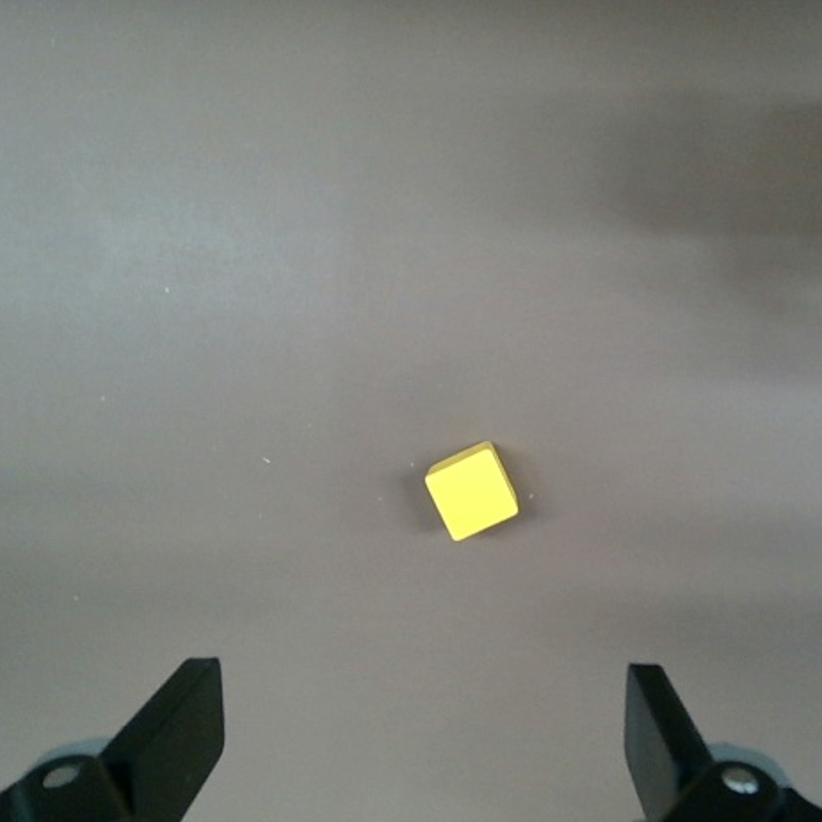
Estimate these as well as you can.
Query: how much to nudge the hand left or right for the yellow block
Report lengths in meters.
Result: right by 0.009
